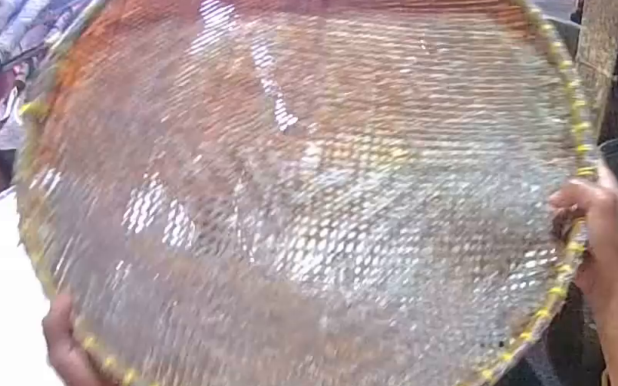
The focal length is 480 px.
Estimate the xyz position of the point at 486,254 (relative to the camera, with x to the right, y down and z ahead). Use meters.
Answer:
(0.157, 0.052, 0.398)

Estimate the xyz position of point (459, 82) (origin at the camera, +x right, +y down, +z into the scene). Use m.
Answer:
(0.158, -0.124, 0.486)

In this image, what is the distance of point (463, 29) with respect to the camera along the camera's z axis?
19.35 inches

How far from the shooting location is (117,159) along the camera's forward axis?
0.477 m

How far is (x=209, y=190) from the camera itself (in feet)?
1.587

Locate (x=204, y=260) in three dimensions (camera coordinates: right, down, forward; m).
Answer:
(-0.100, 0.062, 0.443)

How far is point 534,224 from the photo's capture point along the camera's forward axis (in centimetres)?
38.5

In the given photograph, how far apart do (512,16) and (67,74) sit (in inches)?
19.04

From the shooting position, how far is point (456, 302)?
385mm

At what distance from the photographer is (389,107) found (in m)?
0.509

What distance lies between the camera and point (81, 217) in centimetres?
42.9

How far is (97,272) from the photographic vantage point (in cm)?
40.1

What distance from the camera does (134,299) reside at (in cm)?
39.7
